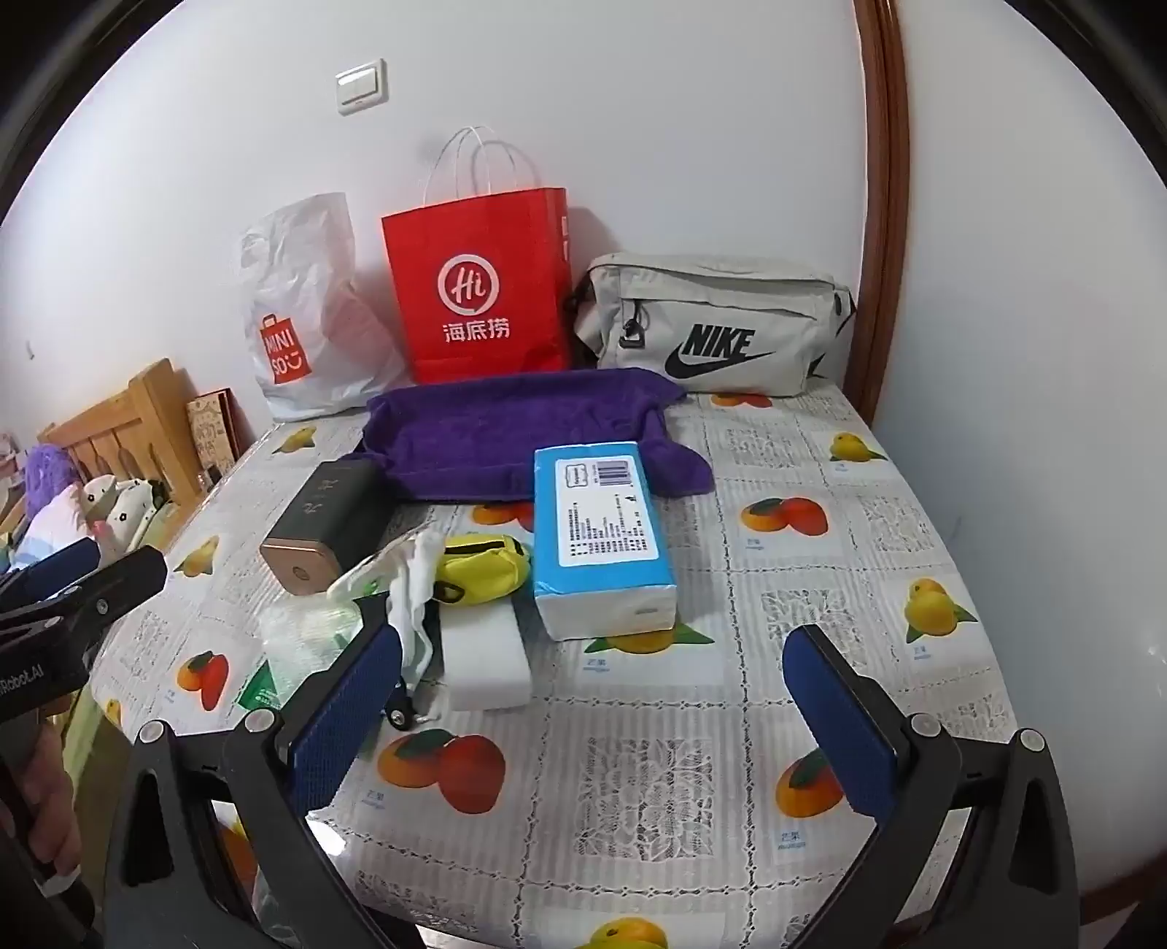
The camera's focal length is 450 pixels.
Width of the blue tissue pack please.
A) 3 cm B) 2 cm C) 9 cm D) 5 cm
C
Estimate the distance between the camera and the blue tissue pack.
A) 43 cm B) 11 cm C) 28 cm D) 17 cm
C
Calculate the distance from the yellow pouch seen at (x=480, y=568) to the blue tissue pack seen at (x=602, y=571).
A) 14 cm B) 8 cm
B
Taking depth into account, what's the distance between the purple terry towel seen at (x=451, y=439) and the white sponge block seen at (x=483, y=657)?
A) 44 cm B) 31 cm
B
